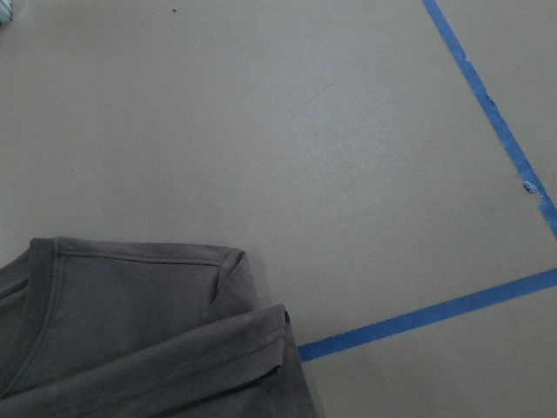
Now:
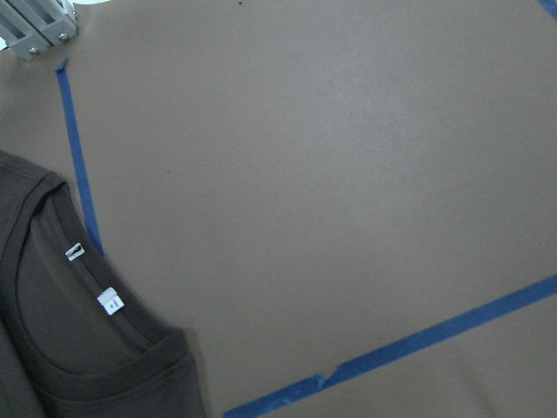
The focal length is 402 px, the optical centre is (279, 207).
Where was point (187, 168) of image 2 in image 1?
[91, 167]
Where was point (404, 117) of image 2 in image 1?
[303, 143]
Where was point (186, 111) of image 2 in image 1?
[101, 111]
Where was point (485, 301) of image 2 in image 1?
[342, 330]
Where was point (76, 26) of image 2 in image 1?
[10, 12]
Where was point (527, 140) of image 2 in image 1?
[411, 179]
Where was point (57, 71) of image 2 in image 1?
out of view
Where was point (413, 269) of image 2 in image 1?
[283, 292]
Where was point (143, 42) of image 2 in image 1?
[73, 36]
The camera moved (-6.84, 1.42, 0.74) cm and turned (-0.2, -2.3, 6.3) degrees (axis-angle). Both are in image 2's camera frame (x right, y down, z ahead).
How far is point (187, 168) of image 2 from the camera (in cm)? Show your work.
Same point in image 1: (91, 167)
Lens distortion: small
With the camera's turn undone = (91, 167) rotated by (0.2, 2.3, -6.3) degrees = (107, 186)
Disparity in x = 107 - 187 = -80 px
Pixels from centre = 107 - 279 = -172 px
Depth = (focal length × move right - pixels from centre × move ahead) / disparity = (402 × (-6.84) - (-172) × 0.74) / (-80) = (-2749.68 - (-127.28)) / (-80) = -2622.4 / (-80) = 32.8 cm
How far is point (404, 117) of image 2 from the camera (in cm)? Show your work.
Same point in image 1: (303, 143)
Lens distortion: small
With the camera's turn undone = (303, 143) rotated by (0.2, 2.3, -6.3) degrees = (312, 138)
Disparity in x = 312 - 404 = -92 px
Pixels from centre = 312 - 279 = 33 px
Depth = (focal length × move right - pixels from centre × move ahead) / disparity = (402 × (-6.84) - 33 × 0.74) / (-92) = (-2749.68 - 24.42) / (-92) = -2774.1 / (-92) = 30.2 cm
